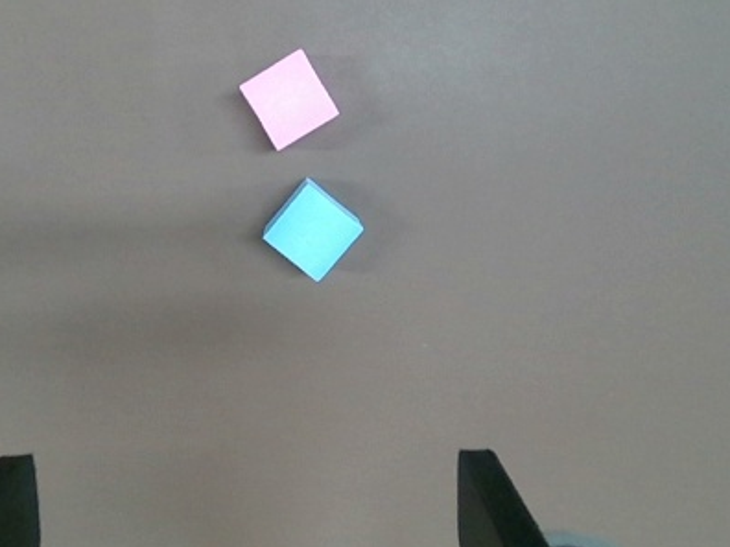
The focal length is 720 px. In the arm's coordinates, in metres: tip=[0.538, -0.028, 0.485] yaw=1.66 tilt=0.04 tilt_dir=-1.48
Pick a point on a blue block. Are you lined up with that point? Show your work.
Blue block: pixel (314, 229)
Where the gripper would land: (298, 217)
Gap right in the picture ≈ 0.013 m
Gap up in the picture ≈ -0.010 m
Picture right, in the arm's axes = (cos(yaw), sin(yaw)) = (cos(1.66), sin(1.66)) = (-0.089, 0.996)
Picture up, in the arm's axes = (-sin(yaw), cos(yaw)) = (-0.996, -0.089)
Move = gap right * picture right + gap up * picture up = 0.013 * (-0.089, 0.996) + (-0.010) * (-0.996, -0.089) = (0.009, 0.014) m
New position = tip + move = (0.538, -0.028) + (0.009, 0.014) = (0.547, -0.014) m
Length of the move = sqrt(0.009^2 + 0.014^2) = 0.017 m
Lined up (within 0.02 m)? 0.017 < 0.02, so yes
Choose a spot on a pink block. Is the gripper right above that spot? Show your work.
Pink block: pixel (288, 100)
Where the gripper would land: (298, 217)
Gap right in the picture ≈ -0.006 m
Gap up in the picture ≈ 0.096 m
Picture right, in the arm's axes = (cos(yaw), sin(yaw)) = (cos(1.66), sin(1.66)) = (-0.089, 0.996)
Picture up, in the arm's axes = (-sin(yaw), cos(yaw)) = (-0.996, -0.089)
Move = gap right * picture right + gap up * picture up = -0.006 * (-0.089, 0.996) + 0.096 * (-0.996, -0.089) = (-0.095, -0.015) m
New position = tip + move = (0.538, -0.028) + (-0.095, -0.015) = (0.443, -0.043) m
Length of the move = sqrt((-0.095)^2 + (-0.015)^2) = 0.096 m
Lined up (within 0.02 m)? 0.096 >= 0.02, so no
